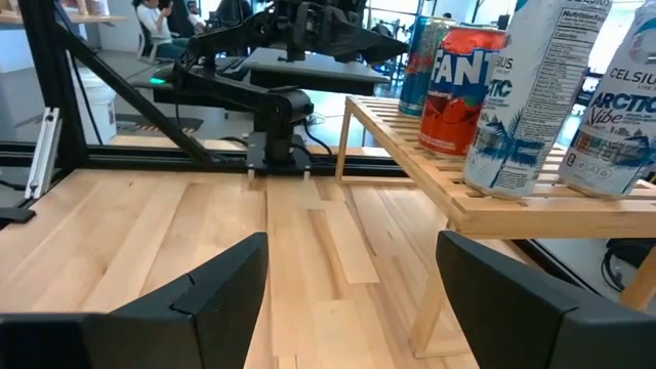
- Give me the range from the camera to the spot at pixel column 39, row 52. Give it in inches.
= 19.4
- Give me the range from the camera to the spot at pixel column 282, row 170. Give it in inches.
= 24.8
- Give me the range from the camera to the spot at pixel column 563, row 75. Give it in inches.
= 8.8
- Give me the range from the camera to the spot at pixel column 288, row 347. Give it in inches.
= 12.4
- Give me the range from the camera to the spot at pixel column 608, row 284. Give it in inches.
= 69.9
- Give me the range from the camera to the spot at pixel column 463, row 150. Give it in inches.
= 13.0
